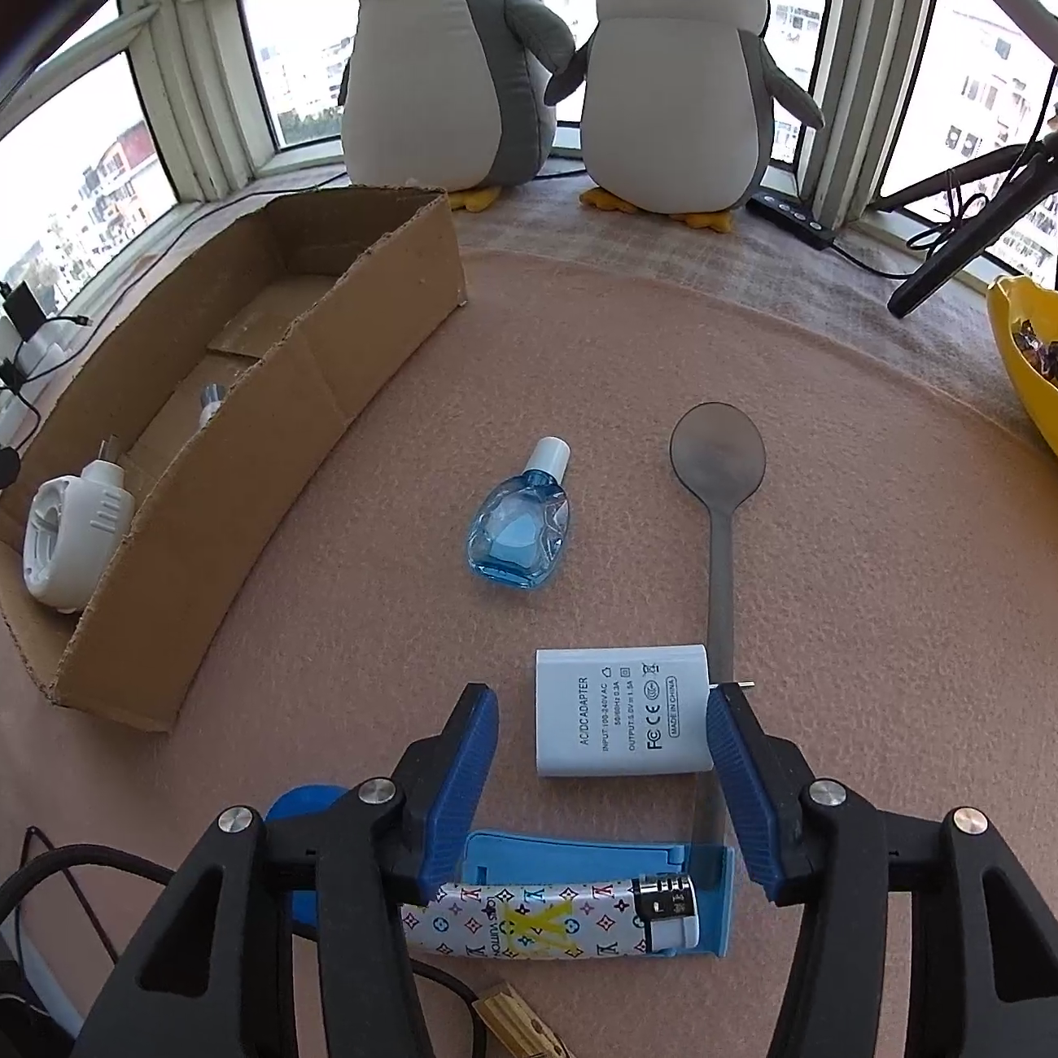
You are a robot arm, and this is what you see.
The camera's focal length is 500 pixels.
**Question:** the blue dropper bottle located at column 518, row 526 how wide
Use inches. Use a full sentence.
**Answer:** For the blue dropper bottle located at column 518, row 526, the width is 1.1 inches.

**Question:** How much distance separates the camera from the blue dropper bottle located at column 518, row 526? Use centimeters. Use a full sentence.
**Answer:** The range from the camera to the blue dropper bottle located at column 518, row 526 is 15.5 centimeters.

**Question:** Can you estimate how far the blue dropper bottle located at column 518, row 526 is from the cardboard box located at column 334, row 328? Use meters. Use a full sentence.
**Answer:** The distance separating the cardboard box located at column 334, row 328 and the blue dropper bottle located at column 518, row 526 is roughly 0.103 meters.

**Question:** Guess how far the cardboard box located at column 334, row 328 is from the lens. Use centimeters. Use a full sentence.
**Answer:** From the lens, the cardboard box located at column 334, row 328 is about 15.0 centimeters away.

